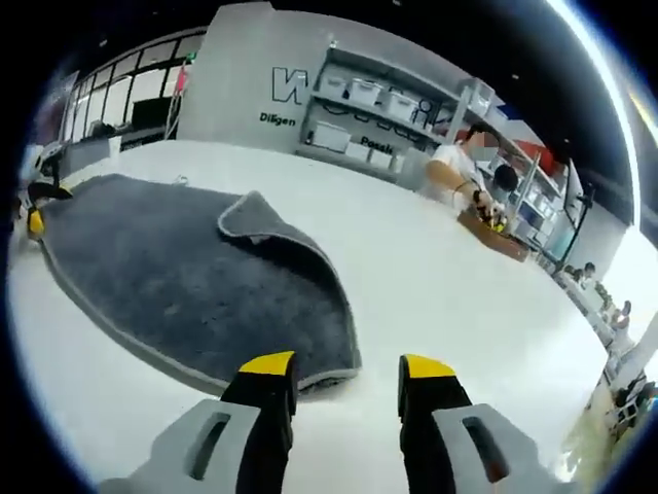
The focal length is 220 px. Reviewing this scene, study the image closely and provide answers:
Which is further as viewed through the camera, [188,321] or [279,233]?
[279,233]

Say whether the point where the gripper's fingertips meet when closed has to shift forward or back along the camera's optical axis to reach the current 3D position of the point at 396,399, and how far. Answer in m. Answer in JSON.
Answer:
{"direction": "forward", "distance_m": 0.027}

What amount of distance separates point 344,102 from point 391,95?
0.469 metres

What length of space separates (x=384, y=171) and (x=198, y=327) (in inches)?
94.66

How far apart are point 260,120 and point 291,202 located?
2.473 m

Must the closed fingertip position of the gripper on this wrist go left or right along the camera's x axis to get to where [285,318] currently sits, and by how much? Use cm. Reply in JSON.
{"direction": "left", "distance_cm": 6.2}

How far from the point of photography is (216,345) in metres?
0.145

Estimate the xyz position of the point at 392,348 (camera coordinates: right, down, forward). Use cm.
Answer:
(5.3, 9.4, 20.4)

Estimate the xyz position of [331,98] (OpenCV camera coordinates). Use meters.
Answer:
(-0.077, -1.493, 1.670)

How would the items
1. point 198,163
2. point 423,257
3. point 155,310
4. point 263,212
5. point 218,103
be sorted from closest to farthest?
point 155,310
point 263,212
point 423,257
point 198,163
point 218,103

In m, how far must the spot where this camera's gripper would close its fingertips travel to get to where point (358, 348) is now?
0.070

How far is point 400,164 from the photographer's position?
2.277 metres

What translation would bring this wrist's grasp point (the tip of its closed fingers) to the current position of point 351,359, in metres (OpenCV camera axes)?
(-0.001, 0.036, 0.050)

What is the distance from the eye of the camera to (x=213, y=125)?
2.020m

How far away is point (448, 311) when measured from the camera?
0.941 feet

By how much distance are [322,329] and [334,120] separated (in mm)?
2694

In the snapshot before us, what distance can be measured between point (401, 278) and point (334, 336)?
0.168 meters

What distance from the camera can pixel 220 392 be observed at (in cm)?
11.7

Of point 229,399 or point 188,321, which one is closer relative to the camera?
point 229,399

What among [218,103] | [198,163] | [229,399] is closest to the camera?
[229,399]

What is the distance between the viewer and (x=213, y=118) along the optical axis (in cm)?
197.2

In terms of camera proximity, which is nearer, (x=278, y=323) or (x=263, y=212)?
(x=278, y=323)

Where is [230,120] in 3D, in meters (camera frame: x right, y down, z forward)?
(-1.350, -1.676, 2.073)

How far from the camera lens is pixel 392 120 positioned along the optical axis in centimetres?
183.7

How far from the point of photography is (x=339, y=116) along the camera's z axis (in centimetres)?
225.5

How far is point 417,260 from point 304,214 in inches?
9.17

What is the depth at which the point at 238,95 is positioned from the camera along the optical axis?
1902 mm
